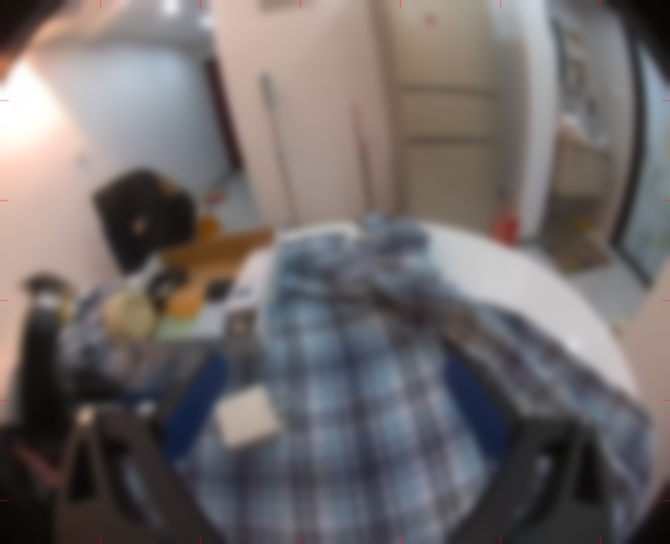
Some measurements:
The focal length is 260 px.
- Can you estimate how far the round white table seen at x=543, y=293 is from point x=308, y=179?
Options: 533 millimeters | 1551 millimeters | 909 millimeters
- 1551 millimeters
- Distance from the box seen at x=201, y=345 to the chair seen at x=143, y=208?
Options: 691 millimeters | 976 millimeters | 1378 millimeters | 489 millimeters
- 1378 millimeters
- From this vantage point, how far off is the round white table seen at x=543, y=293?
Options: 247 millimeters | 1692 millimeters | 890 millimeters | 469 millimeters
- 247 millimeters
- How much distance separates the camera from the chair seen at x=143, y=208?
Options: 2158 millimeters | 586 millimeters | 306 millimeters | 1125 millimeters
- 1125 millimeters
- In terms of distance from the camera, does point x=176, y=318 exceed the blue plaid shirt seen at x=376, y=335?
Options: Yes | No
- Yes
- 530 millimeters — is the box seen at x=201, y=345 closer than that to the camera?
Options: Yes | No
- Yes
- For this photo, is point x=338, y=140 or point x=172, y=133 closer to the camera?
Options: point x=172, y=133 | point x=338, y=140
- point x=338, y=140
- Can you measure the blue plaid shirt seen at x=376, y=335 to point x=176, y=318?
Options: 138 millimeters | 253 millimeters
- 253 millimeters
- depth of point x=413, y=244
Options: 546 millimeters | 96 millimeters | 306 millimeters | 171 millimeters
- 306 millimeters
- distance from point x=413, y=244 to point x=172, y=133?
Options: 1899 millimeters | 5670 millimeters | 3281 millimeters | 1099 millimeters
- 3281 millimeters
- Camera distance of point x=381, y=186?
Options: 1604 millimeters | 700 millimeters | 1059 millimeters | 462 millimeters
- 1604 millimeters
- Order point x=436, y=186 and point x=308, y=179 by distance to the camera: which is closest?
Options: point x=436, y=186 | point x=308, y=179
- point x=436, y=186
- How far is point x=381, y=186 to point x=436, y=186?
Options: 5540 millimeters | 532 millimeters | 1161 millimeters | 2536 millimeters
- 532 millimeters
